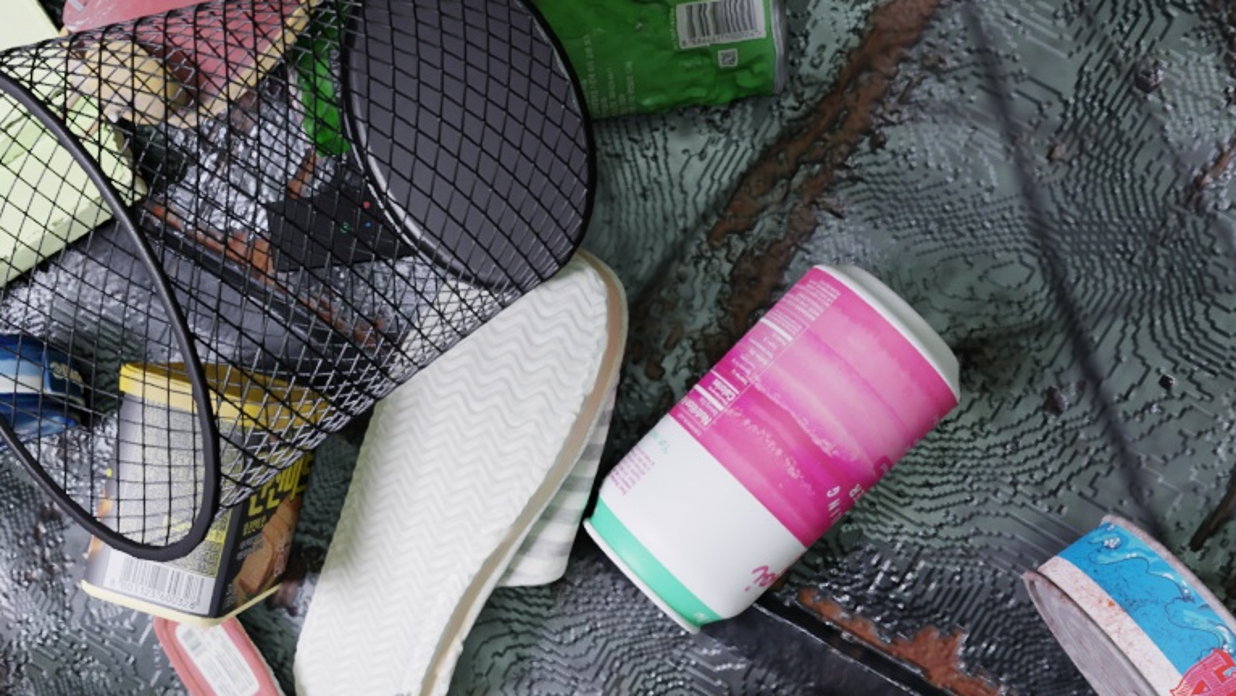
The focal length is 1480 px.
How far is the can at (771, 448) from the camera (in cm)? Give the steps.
Endpoints: (911, 307), (634, 586)
Physical size ≈ 17.8 cm
Apparent size = sqrt((911 - 634)^2 + (586 - 307)^2) = 393 px
Distance = focal length * physical size / apparent size = 1480 * 17.8 / 393 = 67.0 cm
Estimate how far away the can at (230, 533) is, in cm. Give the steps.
Endpoints: (234, 366), (172, 619)
Physical size ≈ 12.1 cm
Apparent size = sqrt((234 - 172)^2 + (619 - 366)^2) = 260 px
Distance = focal length * physical size / apparent size = 1480 * 12.1 / 260 = 68.9 cm
